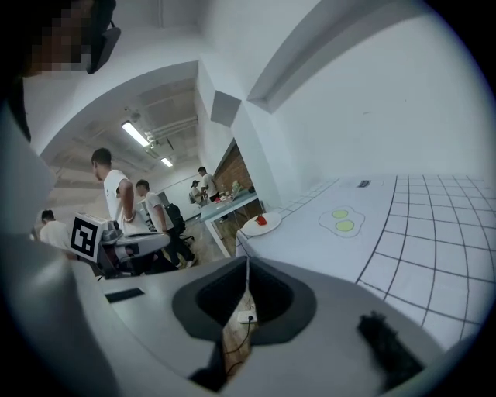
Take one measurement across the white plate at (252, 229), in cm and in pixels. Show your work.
True span ≈ 15.3 cm
Edge pixels: (242, 231), (281, 217)
Span in the image = √((281 - 242)² + (231 - 217)²) = 41 px
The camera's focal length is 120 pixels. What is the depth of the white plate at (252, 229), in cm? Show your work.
Distance from the camera = focal length · true span / span in the image = 120 · 15.3 / 41 = 44.8 cm
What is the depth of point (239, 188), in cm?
216.0
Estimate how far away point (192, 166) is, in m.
5.188
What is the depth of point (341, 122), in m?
0.413
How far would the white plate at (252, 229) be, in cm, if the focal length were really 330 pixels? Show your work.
Distance from the camera = focal length · true span / span in the image = 330 · 15.3 / 41 = 123.1 cm
